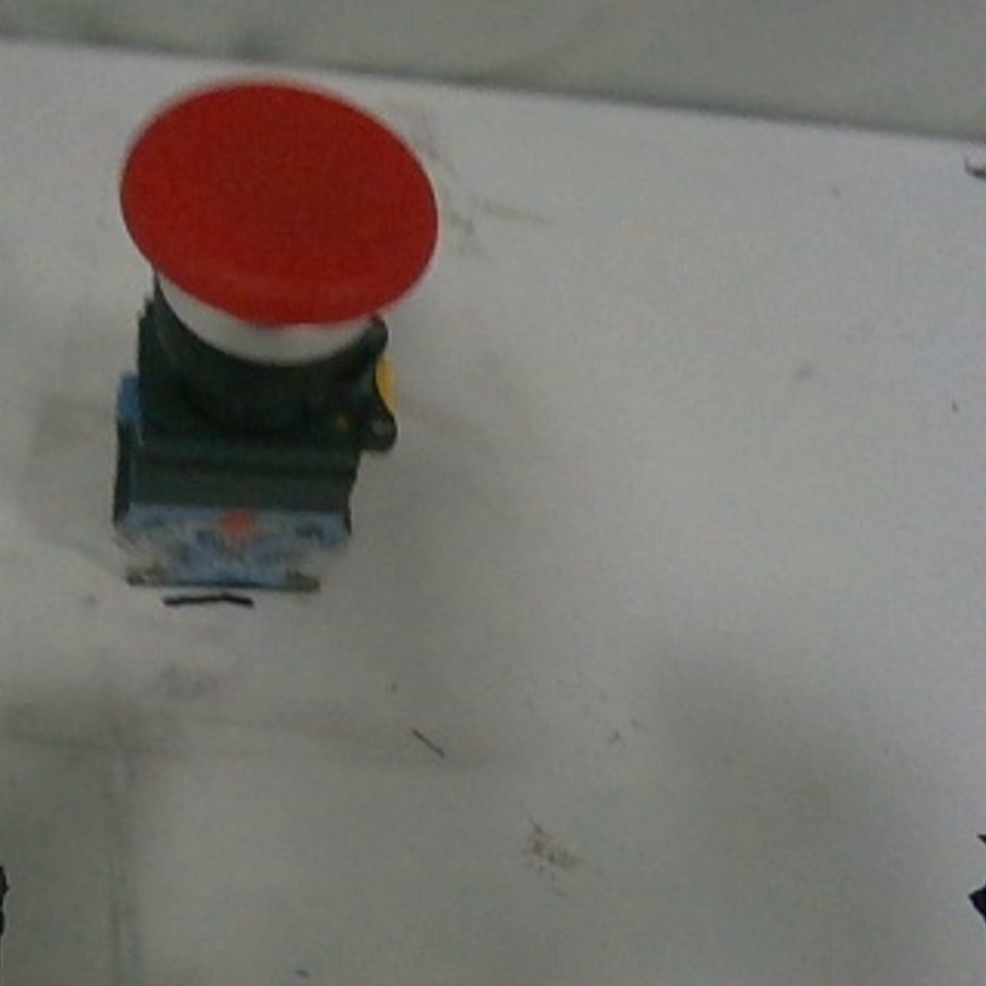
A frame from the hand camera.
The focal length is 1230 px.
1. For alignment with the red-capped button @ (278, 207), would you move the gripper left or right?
Left for the red-capped button @ (278, 207).
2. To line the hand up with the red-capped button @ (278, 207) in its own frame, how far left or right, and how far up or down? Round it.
Go 2 centimetres to the left and 4 centimetres up.
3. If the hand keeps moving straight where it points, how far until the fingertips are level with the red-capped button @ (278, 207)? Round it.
The red-capped button @ (278, 207): 7 centimetres.
